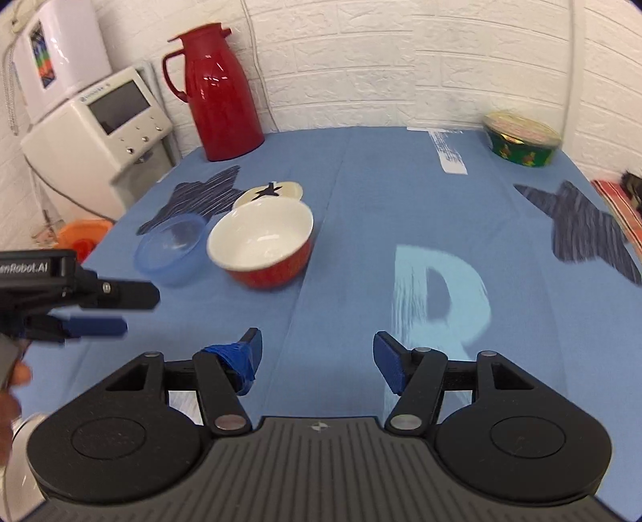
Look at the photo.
### In this picture, how far from the camera is the surface at (459,158) (centimeters)? Return JSON.
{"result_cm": 44.9}

### camera to the surface at (419,199) distance pls
I need it in centimeters. Return JSON.
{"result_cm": 37.7}

### What's the camera depth reading for the surface at (376,103) (centimeters)? Return JSON.
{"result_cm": 55.4}

### For this image, determine the depth of the surface at (227,195). I need it in centimeters. Return JSON.
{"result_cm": 46.2}

